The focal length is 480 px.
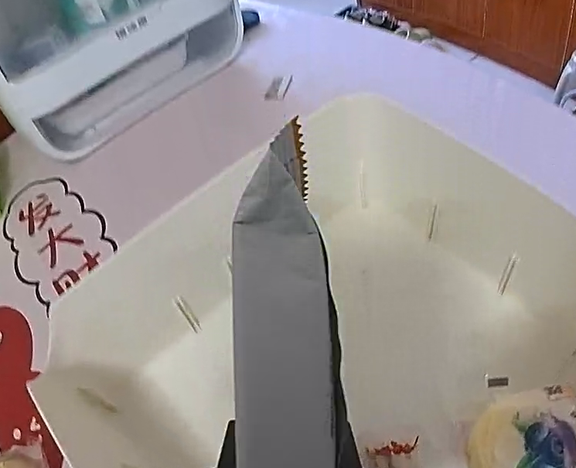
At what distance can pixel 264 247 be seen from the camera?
0.09 meters

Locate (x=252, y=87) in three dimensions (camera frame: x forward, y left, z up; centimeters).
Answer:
(45.7, 3.4, 14.7)

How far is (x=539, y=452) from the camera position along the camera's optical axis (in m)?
0.17

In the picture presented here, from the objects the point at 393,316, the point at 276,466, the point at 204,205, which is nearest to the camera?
the point at 276,466

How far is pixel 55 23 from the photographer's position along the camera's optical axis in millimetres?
348

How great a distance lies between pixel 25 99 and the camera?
34.9 cm

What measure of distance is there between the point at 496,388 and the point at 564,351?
0.05 m

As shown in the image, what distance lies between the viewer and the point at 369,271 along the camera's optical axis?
11.50 inches

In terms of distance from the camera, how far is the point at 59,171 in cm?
43.1

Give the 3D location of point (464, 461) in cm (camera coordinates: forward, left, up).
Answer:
(21.0, -9.1, -11.2)

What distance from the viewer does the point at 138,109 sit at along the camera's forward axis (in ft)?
1.48

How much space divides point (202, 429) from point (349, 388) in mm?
84

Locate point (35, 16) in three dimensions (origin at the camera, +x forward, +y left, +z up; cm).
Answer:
(33.3, 20.8, 19.4)

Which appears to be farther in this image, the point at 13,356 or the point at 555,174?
the point at 555,174

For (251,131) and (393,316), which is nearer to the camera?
(393,316)

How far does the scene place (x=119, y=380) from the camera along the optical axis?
25.4cm

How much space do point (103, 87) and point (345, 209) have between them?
256mm

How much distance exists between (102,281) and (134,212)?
159 millimetres

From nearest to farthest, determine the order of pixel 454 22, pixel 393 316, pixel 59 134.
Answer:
pixel 393 316
pixel 59 134
pixel 454 22

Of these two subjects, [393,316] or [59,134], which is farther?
[59,134]

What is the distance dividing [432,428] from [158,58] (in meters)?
0.40

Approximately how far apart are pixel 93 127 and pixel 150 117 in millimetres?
58

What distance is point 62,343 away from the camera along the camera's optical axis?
0.22 m
